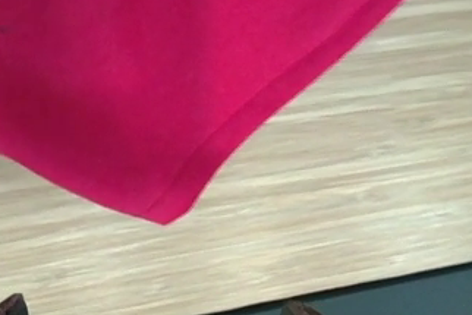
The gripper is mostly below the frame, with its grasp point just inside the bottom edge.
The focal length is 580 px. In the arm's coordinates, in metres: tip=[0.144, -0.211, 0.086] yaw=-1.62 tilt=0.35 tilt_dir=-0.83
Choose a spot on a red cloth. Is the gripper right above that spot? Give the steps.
Red cloth: pixel (101, 37)
Going straight down, the gripper lands at: (111, 180)
Error right in the picture ≈ 0.000 m
Error up in the picture ≈ 0.049 m
Picture right, in the arm's axes = (cos(yaw), sin(yaw)) = (cos(-1.62), sin(-1.62)) = (-0.049, -0.999)
Picture up, in the arm's axes = (-sin(yaw), cos(yaw)) = (0.999, -0.049)
Move = error right × picture right + error up × picture up = 0.000 × (-0.049, -0.999) + 0.049 × (0.999, -0.049) = (0.049, -0.002) m
Goal = tip + move = (0.144, -0.211) + (0.049, -0.002) = (0.193, -0.213) m
Distance to move = √(0.049² + (-0.002)²) = 0.049 m
Lined up (within 0.02 m)? 0.049 ≥ 0.02, so no
